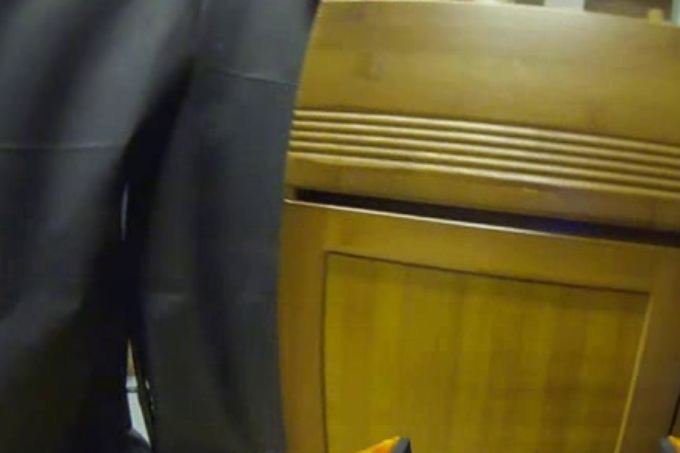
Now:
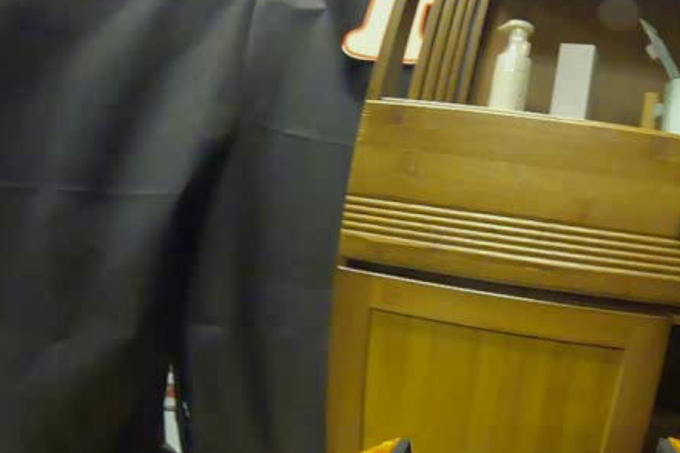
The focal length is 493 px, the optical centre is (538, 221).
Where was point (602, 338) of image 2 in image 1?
[620, 280]
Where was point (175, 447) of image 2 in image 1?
[141, 433]
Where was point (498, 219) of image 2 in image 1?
[486, 128]
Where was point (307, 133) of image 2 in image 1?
[269, 76]
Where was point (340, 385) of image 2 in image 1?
[295, 351]
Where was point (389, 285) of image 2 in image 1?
[348, 221]
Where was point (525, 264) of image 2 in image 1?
[520, 184]
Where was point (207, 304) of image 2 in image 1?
[164, 269]
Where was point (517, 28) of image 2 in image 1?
out of view
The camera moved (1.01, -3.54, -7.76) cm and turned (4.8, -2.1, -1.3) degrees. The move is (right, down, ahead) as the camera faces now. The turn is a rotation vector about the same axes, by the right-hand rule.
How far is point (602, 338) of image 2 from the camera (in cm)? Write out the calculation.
Same point in image 1: (620, 280)
Lens distortion: too large to triangulate
Depth ≈ 34.8 cm
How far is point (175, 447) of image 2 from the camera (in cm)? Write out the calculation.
Same point in image 1: (141, 433)
Lens distortion: too large to triangulate
Depth ≈ 56.8 cm
